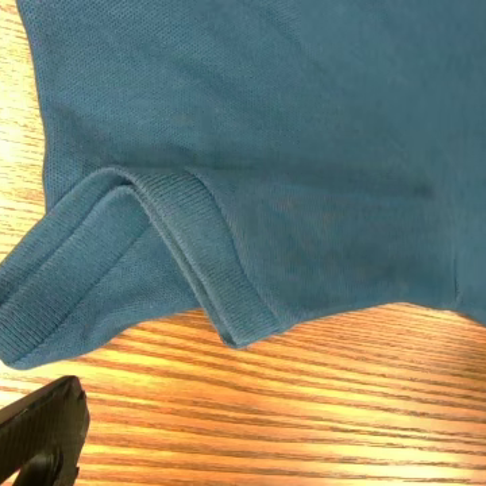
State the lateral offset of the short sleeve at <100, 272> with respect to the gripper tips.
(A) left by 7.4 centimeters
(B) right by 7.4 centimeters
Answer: (A)
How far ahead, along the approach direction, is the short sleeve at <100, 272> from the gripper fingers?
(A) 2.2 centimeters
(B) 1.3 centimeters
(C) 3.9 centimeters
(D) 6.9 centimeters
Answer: (D)
